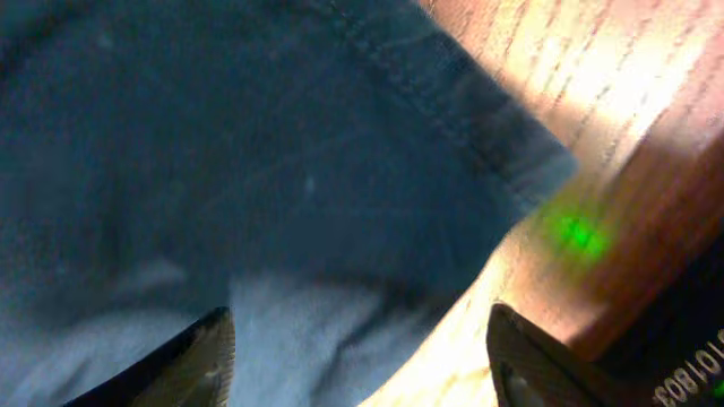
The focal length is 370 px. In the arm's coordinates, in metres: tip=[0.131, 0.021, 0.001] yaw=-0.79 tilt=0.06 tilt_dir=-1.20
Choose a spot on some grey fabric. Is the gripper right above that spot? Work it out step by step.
Grey fabric: at (273, 158)
Where the gripper would land: (355, 295)
Offset right in the image ≈ -0.021 m
Offset up in the image ≈ 0.042 m
Image right, in the arm's axes = (cos(yaw), sin(yaw)) = (cos(-0.79), sin(-0.79)) = (0.704, -0.710)
Image up, in the arm's axes = (-sin(yaw), cos(yaw)) = (0.710, 0.704)
Move = offset right · image right + offset up · image up = -0.021 · (0.704, -0.710) + 0.042 · (0.710, 0.704) = (0.015, 0.044) m
Target = tip + move = (0.131, 0.021) + (0.015, 0.044) = (0.146, 0.065) m
Length of the move = √(0.015² + 0.044²) = 0.046 m
Lined up (within 0.02 m)? 0.046 ≥ 0.02, so no
